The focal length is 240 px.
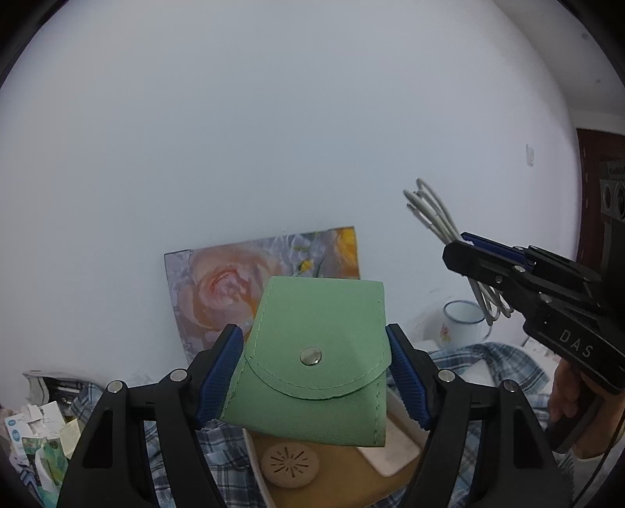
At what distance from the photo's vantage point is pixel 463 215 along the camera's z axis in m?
0.518

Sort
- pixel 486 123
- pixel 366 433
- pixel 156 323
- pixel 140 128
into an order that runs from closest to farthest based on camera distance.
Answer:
pixel 366 433, pixel 140 128, pixel 156 323, pixel 486 123

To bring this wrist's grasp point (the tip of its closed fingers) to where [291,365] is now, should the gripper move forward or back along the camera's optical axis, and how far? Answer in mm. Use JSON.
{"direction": "back", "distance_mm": 32}

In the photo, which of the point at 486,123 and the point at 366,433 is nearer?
the point at 366,433

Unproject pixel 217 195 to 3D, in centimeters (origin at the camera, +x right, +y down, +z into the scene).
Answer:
(-13.9, -10.0, 32.1)

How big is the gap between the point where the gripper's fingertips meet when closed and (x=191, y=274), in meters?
0.257

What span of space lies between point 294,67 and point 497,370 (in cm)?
69.3

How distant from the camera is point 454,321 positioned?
43.8 cm

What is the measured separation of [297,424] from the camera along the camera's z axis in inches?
3.10

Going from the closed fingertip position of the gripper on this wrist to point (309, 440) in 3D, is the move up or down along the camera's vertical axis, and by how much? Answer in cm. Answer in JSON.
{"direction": "down", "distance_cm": 3.2}

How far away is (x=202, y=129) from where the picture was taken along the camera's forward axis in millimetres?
287

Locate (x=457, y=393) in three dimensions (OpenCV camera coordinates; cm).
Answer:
(4.9, 4.3, 6.2)

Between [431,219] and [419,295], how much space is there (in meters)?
0.446

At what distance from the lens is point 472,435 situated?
245 mm

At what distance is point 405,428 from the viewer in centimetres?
29.9

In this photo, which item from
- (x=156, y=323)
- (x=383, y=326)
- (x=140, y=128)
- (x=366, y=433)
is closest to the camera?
(x=366, y=433)

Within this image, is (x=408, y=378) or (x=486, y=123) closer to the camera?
(x=408, y=378)

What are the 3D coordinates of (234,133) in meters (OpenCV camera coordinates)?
(-0.115, -0.194, 0.306)

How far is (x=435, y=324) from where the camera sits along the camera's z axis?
22.47 inches

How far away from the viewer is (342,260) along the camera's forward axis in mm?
378

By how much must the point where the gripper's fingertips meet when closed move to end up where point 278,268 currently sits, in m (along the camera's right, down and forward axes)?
(-0.050, -0.029, 0.221)

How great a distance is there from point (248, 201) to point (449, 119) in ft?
1.674

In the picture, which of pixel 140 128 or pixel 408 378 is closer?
pixel 408 378

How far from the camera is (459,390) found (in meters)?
0.063

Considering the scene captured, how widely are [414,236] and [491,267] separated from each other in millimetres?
394

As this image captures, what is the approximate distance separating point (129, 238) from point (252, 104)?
27.6 cm

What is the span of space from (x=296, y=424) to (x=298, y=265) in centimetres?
28.8
